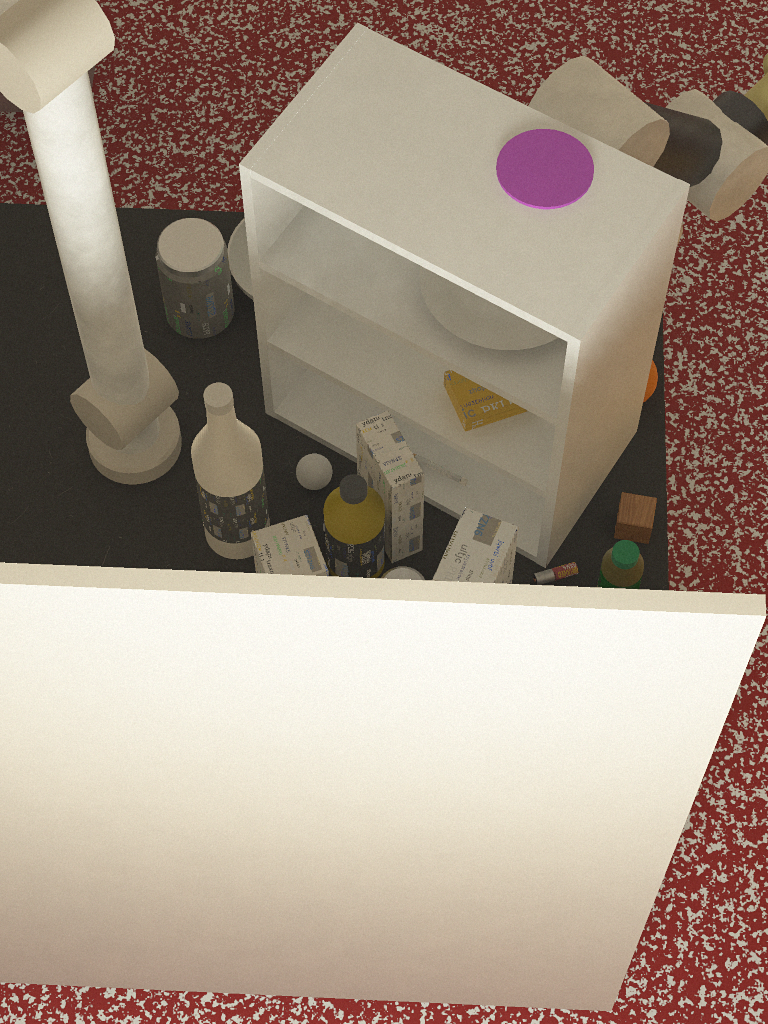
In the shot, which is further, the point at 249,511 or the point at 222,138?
the point at 222,138

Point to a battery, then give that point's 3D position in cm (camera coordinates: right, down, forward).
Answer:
(555, 573), at (19.6, 7.0, 227.1)

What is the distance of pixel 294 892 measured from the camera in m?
2.417

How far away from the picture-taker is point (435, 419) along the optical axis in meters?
2.189

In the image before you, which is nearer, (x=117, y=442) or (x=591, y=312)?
(x=591, y=312)

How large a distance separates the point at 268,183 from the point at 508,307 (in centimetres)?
27.6

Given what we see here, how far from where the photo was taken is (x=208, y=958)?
8.855 feet

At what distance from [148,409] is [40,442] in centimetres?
19.3

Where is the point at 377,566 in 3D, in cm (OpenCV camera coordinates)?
(-0.7, 6.2, 226.0)

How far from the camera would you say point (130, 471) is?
2314mm

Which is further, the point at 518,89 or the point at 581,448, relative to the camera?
the point at 518,89

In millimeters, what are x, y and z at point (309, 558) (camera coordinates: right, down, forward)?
(-81, 51, 2168)

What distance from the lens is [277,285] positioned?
2182 millimetres

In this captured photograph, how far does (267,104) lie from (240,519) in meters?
1.603

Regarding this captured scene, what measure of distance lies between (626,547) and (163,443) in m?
0.557

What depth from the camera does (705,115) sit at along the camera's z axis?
2305mm

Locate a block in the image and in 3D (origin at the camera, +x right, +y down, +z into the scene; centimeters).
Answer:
(635, 518), at (28.8, 0.7, 227.4)

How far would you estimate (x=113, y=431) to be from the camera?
223.3cm

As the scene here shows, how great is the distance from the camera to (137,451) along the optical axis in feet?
7.608
